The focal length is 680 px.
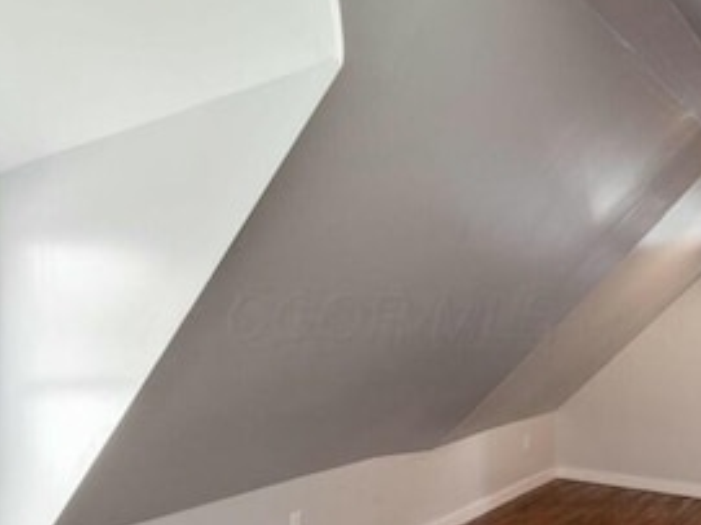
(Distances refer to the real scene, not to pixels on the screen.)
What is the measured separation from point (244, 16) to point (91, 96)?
0.65 metres

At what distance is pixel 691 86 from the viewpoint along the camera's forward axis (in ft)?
7.63

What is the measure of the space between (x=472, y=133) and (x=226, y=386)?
1171mm

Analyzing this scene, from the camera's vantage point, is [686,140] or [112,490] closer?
[112,490]

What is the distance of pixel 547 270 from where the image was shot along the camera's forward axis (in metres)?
3.20

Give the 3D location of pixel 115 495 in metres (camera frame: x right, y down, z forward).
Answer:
(-0.83, 0.84, 2.42)

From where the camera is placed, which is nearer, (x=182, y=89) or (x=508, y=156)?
(x=182, y=89)

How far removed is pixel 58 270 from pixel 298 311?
0.81m

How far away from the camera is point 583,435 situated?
18.7ft

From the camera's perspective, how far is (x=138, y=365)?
2.06 meters

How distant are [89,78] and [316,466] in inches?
87.5

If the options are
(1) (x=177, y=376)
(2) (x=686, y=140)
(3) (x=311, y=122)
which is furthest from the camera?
(2) (x=686, y=140)

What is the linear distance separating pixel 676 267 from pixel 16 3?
4225 mm

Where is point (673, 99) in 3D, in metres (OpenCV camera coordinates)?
(1.21, -0.59, 2.51)

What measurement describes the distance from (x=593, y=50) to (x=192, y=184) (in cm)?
123

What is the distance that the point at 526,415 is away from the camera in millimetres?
5242

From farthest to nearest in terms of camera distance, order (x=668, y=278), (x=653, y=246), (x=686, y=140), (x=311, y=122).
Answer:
(x=668, y=278), (x=653, y=246), (x=686, y=140), (x=311, y=122)

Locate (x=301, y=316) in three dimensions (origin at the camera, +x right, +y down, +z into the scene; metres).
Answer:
(-0.16, 0.19, 2.29)

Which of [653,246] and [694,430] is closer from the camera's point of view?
[653,246]

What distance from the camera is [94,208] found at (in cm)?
218

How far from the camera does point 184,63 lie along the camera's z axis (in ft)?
5.76

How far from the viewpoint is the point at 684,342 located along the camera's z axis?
5.27 meters

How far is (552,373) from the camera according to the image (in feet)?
15.3
